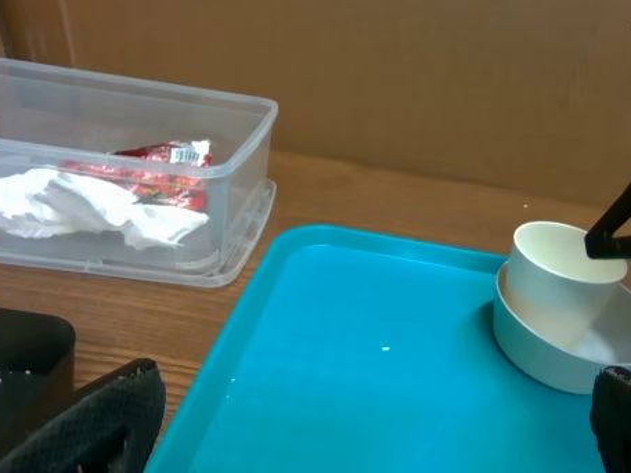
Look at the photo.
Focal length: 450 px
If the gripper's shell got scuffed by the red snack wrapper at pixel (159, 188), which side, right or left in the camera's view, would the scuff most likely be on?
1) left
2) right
1)

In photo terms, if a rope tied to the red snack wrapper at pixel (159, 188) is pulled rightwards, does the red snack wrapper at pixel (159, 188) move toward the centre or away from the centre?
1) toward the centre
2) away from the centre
1)

